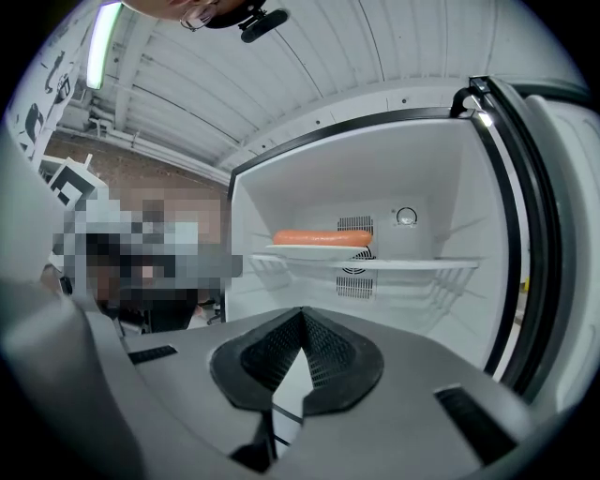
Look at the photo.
- the depth at pixel 350,169?
- 20.3 cm
- Roughly how far is pixel 272,199 from pixel 374,179 in the actual scene?
- 21.5 cm
- Estimate the real-world distance between pixel 364,254 and pixel 350,169.
- 18.7 cm
- I want to know how far pixel 374,179 is from the camera.
- 21.9 cm
- Along the viewing direction, how far away is pixel 364,254?
- 30.1 cm
